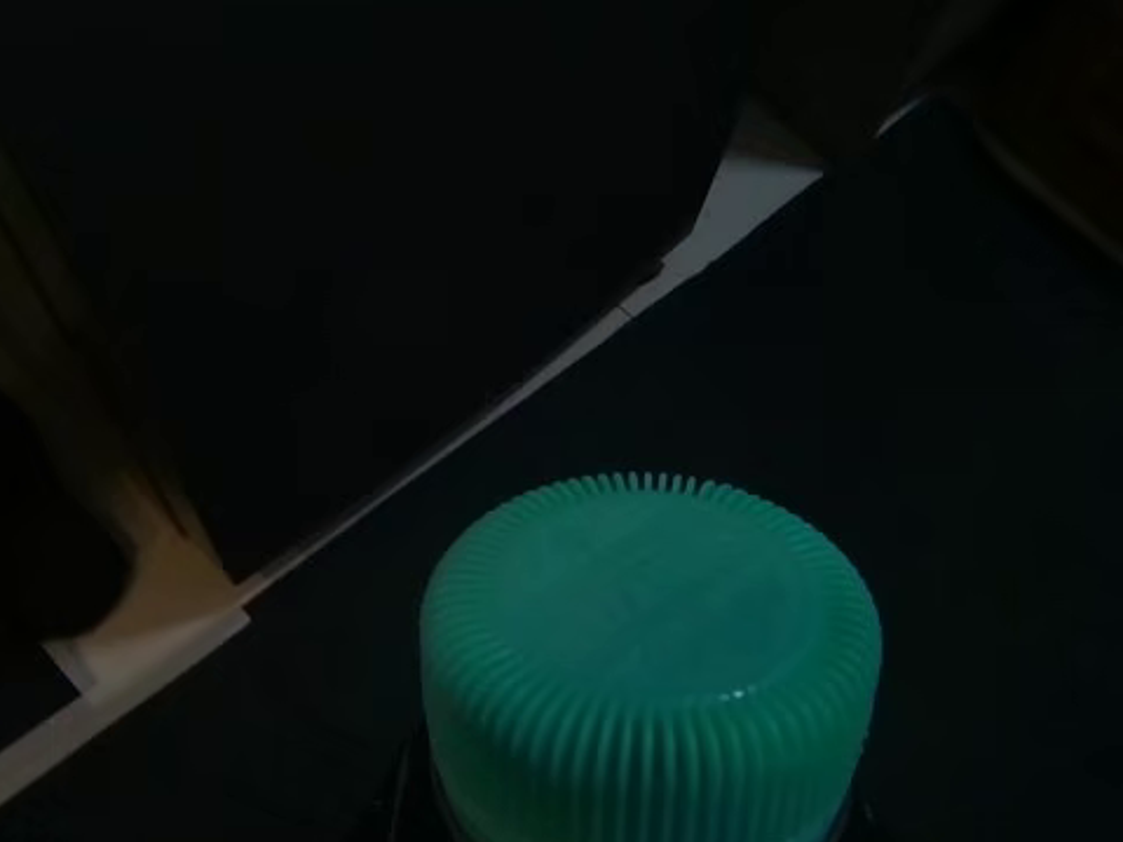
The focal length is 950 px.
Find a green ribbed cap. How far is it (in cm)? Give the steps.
Location: (655, 648)
Endpoints: (423, 655), (864, 737)
Apparent size = √((864 − 423)² + (737 − 655)²) = 449 px
Real size ≈ 3.2 cm
Distance from the camera = focal length × real size ÷ apparent size = 950 × 3.2 ÷ 449 = 6.8 cm
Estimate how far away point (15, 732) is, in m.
0.549
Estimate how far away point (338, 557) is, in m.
0.603
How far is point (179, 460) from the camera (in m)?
0.416
